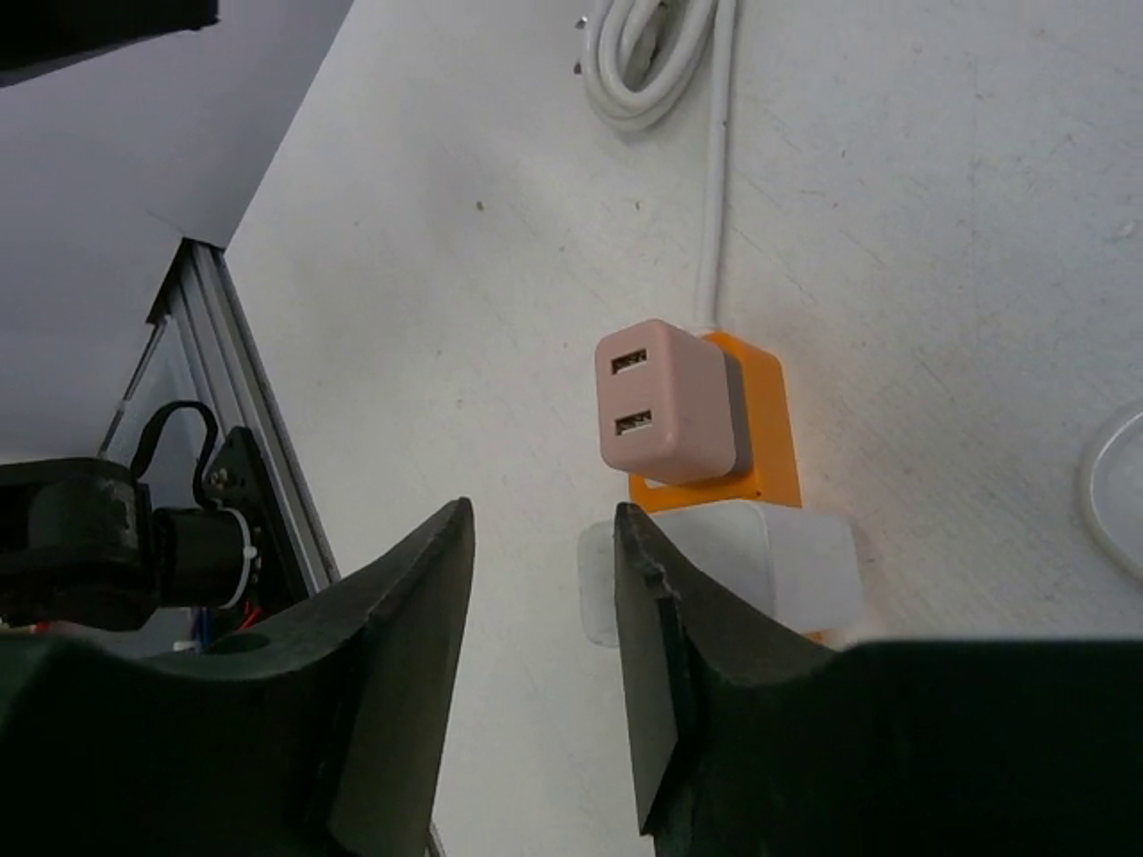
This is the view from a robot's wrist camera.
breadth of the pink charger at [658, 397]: 4.1 centimeters
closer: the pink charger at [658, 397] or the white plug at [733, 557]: The white plug
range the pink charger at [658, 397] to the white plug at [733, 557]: 5.1 centimeters
